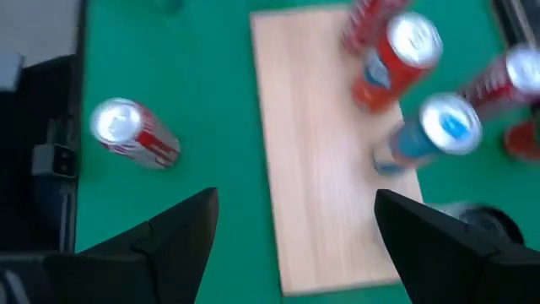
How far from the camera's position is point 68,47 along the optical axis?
46.0cm

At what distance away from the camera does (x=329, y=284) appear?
326 mm

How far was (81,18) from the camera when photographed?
47.3cm

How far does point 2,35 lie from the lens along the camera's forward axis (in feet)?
1.524

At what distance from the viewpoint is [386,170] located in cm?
34.4

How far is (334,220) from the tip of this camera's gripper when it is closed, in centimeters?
25.5

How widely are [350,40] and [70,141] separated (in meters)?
0.435

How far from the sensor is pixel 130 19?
472mm

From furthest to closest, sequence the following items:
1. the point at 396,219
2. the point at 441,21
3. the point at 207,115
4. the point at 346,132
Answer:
the point at 441,21
the point at 207,115
the point at 346,132
the point at 396,219

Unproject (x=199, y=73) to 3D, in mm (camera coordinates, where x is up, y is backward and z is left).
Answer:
(132, -448, 120)

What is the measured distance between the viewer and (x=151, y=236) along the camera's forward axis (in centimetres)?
6.6

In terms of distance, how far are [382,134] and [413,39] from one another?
0.136 meters

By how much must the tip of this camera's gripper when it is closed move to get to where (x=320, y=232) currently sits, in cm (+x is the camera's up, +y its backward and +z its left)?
(-8.0, -23.3, -4.8)

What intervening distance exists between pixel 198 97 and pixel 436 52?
12.87 inches

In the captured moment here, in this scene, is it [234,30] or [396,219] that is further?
[234,30]

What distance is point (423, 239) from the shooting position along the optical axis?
0.078 meters

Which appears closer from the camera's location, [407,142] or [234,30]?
[407,142]

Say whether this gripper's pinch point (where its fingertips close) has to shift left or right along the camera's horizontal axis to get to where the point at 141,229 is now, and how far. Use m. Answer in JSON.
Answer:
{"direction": "left", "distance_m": 0.044}

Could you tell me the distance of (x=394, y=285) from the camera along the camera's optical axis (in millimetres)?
368

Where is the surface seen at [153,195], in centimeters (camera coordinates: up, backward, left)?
(-6.0, -39.9, 17.5)

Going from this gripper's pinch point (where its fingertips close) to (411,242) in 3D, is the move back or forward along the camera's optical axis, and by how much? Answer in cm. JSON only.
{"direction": "back", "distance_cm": 2.6}

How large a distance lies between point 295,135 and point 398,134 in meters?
0.133

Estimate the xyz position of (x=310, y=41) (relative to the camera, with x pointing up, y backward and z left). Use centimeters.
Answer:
(16.8, -41.1, -5.5)

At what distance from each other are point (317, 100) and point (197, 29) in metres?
0.249

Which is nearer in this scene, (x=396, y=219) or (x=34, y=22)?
(x=396, y=219)

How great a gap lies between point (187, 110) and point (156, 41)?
14.0 cm

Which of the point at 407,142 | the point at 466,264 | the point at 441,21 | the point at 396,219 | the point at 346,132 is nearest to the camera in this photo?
the point at 466,264
